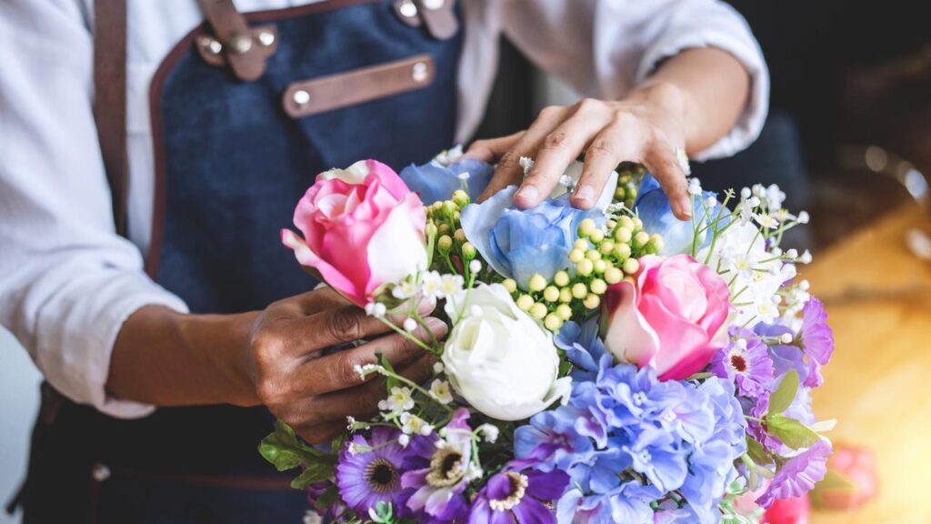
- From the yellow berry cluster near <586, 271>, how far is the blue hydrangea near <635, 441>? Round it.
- 0.10 m
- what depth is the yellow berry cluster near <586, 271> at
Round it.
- 0.74 m
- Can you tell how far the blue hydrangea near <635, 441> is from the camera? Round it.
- 0.71 m
